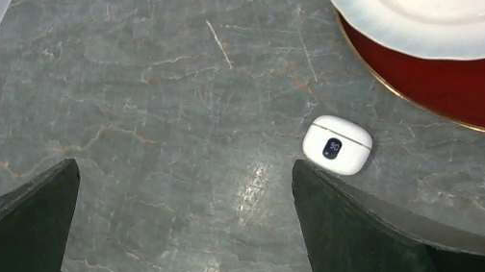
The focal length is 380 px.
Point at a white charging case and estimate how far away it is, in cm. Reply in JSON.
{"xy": [336, 143], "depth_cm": 31.8}
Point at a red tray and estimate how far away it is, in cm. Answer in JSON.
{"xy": [459, 90], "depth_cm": 30.4}
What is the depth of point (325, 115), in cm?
33.4
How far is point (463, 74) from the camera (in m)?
0.31
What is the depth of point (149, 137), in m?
0.42
